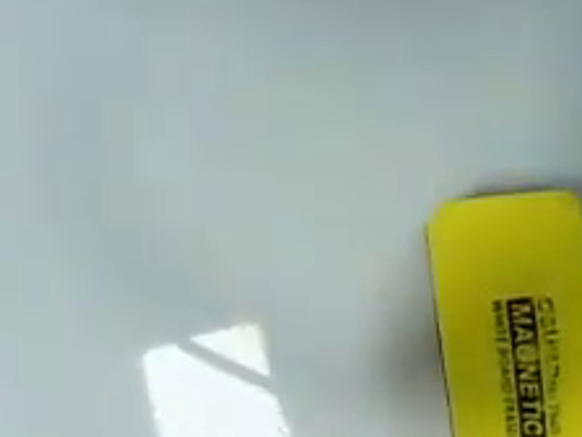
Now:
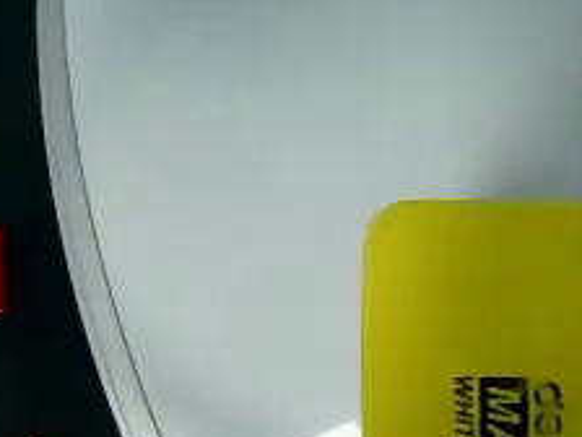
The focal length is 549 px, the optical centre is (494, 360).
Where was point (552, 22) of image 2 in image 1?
[74, 39]
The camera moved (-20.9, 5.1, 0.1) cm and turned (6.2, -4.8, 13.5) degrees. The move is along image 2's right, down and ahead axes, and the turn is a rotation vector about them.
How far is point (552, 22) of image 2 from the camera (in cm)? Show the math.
Same point in image 1: (74, 39)
Lens distortion: too large to triangulate
Estimated depth ~ 17.5 cm
